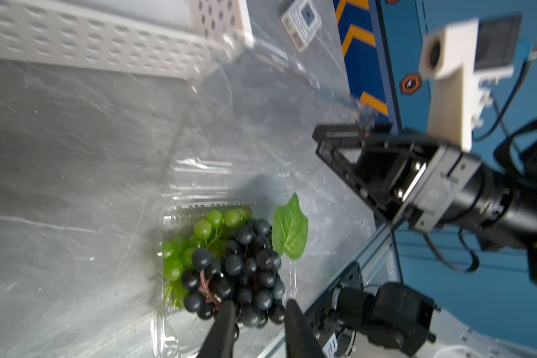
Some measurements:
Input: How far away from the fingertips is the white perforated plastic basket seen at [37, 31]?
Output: 21.1 cm
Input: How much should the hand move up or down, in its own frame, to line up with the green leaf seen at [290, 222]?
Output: Down: 6.5 cm
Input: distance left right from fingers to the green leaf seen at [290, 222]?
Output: Right: 3.6 cm
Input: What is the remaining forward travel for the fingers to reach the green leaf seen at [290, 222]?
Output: 15.7 cm
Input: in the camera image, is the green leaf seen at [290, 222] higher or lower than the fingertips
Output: Higher
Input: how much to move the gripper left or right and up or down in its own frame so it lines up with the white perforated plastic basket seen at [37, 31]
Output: Left: 14.5 cm; up: 11.1 cm
